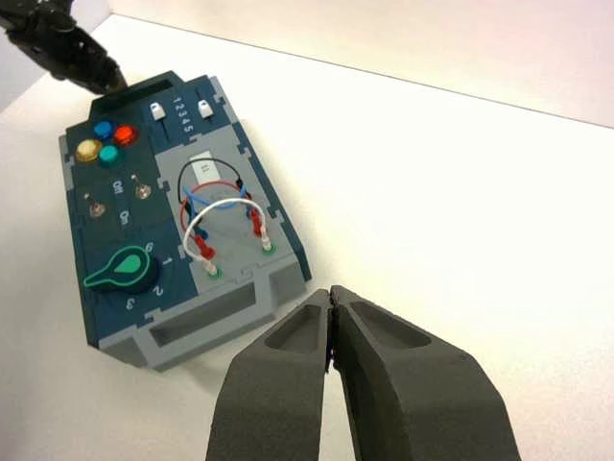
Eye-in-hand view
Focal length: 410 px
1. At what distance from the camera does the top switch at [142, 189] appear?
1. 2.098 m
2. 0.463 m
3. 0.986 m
2. 0.463 m
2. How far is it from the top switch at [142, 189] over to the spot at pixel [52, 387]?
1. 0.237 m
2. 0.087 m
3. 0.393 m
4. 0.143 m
1. 0.237 m
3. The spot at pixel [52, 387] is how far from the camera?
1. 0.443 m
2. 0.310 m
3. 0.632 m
1. 0.443 m
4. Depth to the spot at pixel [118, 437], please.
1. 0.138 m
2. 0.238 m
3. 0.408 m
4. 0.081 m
3. 0.408 m
